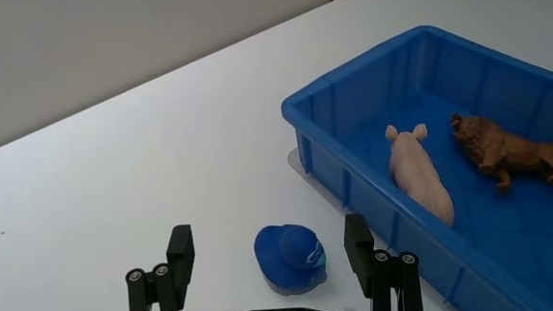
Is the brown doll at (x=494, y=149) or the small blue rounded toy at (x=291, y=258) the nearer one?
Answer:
I'd say the small blue rounded toy.
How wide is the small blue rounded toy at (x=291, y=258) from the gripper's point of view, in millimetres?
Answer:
Just about 44 millimetres.
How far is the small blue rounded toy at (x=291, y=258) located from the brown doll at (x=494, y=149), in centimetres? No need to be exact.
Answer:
It's about 18 centimetres.
